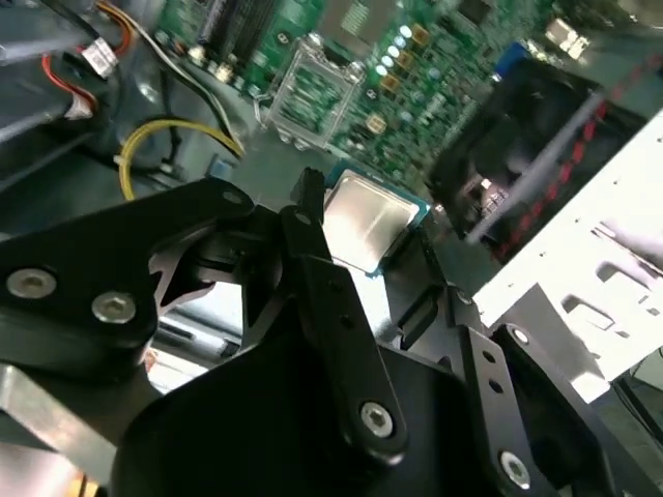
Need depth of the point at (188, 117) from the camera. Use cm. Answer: About 32.8cm.
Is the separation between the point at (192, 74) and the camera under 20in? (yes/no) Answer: Yes.
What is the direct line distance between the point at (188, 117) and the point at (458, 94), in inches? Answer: About 8.4in.
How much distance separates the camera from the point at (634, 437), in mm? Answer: About 1958mm.
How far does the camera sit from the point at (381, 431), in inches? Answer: About 2.4in.
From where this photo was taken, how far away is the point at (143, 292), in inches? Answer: About 2.8in.
